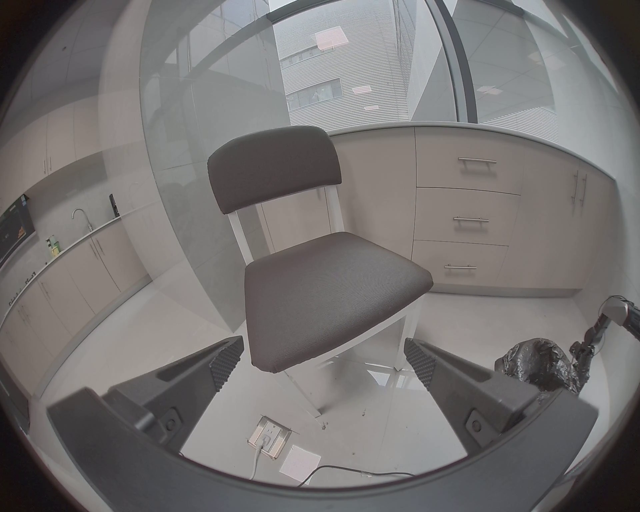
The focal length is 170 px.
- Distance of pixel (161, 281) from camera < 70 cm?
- Nope.
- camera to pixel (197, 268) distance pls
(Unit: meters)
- Around 0.617 m.
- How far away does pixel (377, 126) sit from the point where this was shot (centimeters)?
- Around 50.8 cm.
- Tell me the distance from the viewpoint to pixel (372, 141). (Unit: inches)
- Around 21.6 in.
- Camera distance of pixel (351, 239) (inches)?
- Around 20.5 in.
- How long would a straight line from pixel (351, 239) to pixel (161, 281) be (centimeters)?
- Around 147.6 cm.
